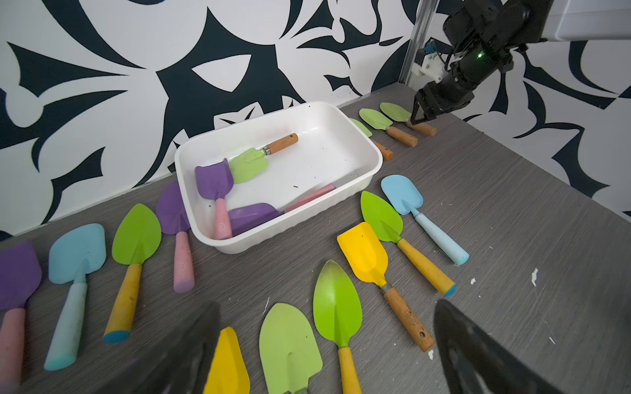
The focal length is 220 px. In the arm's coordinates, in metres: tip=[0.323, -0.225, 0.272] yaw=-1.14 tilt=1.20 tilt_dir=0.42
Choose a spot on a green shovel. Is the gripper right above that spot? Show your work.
Green shovel: at (249, 164)
Spot straight below the gripper: (315, 370)
Gap right in the picture ≈ -0.148 m
Gap up in the picture ≈ 0.325 m
Picture right, in the arm's axes = (cos(yaw), sin(yaw)) = (cos(-1.14), sin(-1.14)) = (0.418, -0.909)
Picture up, in the arm's axes = (-sin(yaw), cos(yaw)) = (0.909, 0.418)
Move = gap right × picture right + gap up × picture up = -0.148 × (0.418, -0.909) + 0.325 × (0.909, 0.418) = (0.234, 0.270) m
New position = tip + move = (0.323, -0.225) + (0.234, 0.270) = (0.557, 0.045) m
Distance to move = √(0.234² + 0.270²) = 0.357 m
Lined up (within 0.02 m)? 0.357 ≥ 0.02, so no
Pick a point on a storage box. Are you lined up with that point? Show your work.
Storage box: at (321, 160)
Spot straight below the gripper: (315, 370)
Gap right in the picture ≈ 0.006 m
Gap up in the picture ≈ 0.359 m
Picture right, in the arm's axes = (cos(yaw), sin(yaw)) = (cos(-1.14), sin(-1.14)) = (0.418, -0.909)
Picture up, in the arm's axes = (-sin(yaw), cos(yaw)) = (0.909, 0.418)
Move = gap right × picture right + gap up × picture up = 0.006 × (0.418, -0.909) + 0.359 × (0.909, 0.418) = (0.329, 0.145) m
New position = tip + move = (0.323, -0.225) + (0.329, 0.145) = (0.652, -0.080) m
Distance to move = √(0.329² + 0.145²) = 0.360 m
Lined up (within 0.02 m)? 0.360 ≥ 0.02, so no
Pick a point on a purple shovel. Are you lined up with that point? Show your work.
Purple shovel: at (214, 180)
Spot straight below the gripper: (315, 370)
Gap right in the picture ≈ -0.205 m
Gap up in the picture ≈ 0.273 m
Picture right, in the arm's axes = (cos(yaw), sin(yaw)) = (cos(-1.14), sin(-1.14)) = (0.418, -0.909)
Picture up, in the arm's axes = (-sin(yaw), cos(yaw)) = (0.909, 0.418)
Move = gap right × picture right + gap up × picture up = -0.205 × (0.418, -0.909) + 0.273 × (0.909, 0.418) = (0.162, 0.300) m
New position = tip + move = (0.323, -0.225) + (0.162, 0.300) = (0.485, 0.075) m
Distance to move = √(0.162² + 0.300²) = 0.341 m
Lined up (within 0.02 m)? 0.341 ≥ 0.02, so no
